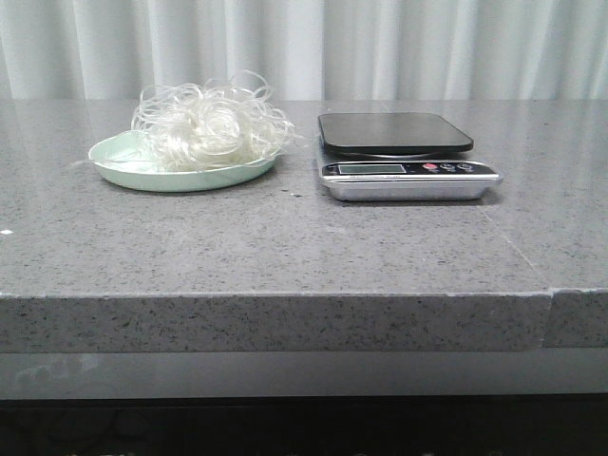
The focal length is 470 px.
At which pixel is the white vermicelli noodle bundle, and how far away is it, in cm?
(231, 121), 39.6 cm
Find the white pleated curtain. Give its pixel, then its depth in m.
(50, 49), 0.855 m
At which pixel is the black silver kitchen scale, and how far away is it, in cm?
(367, 157), 42.0 cm
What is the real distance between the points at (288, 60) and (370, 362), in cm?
67.8
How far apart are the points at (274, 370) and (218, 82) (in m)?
0.730
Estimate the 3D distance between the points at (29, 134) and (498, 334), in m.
0.900
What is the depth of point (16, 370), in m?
0.296
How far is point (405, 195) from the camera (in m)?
0.370
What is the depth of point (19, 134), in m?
0.969
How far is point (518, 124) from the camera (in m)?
0.870
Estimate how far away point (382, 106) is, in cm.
84.6
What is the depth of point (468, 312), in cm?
26.2
